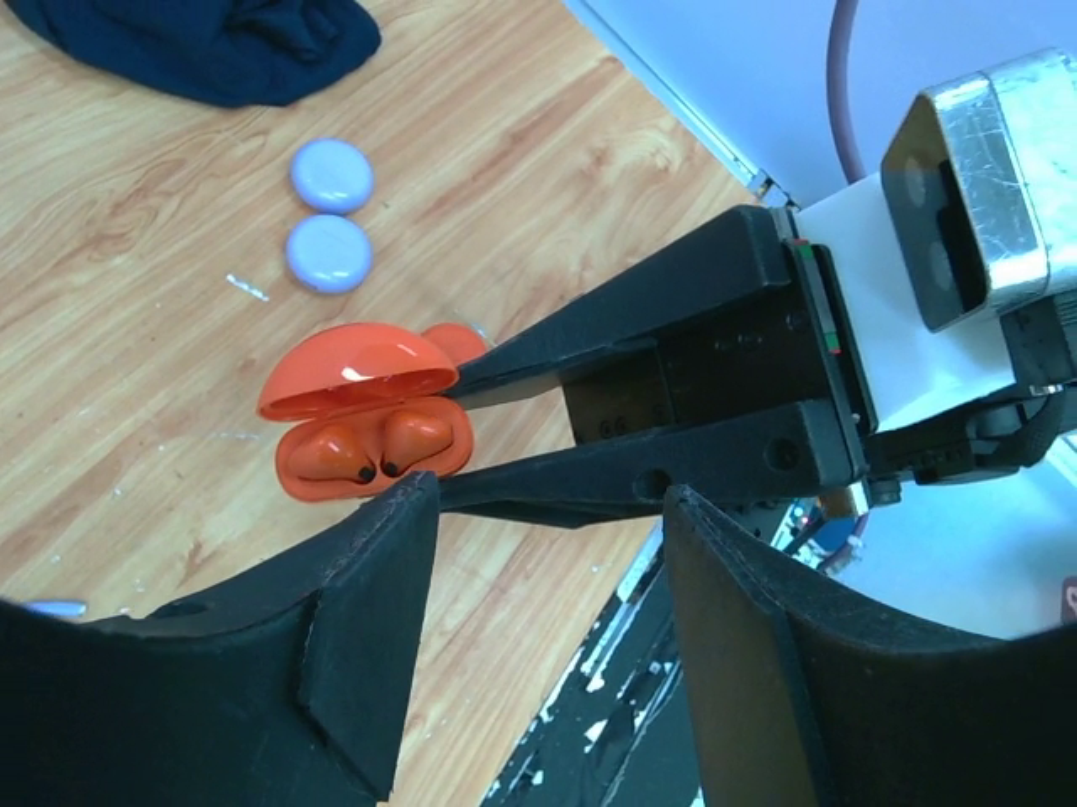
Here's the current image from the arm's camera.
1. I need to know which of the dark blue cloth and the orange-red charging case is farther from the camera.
the dark blue cloth
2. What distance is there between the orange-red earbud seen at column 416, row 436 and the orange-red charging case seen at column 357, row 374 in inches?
around 0.8 in
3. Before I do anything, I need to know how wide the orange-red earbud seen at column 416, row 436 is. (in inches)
around 0.6 in
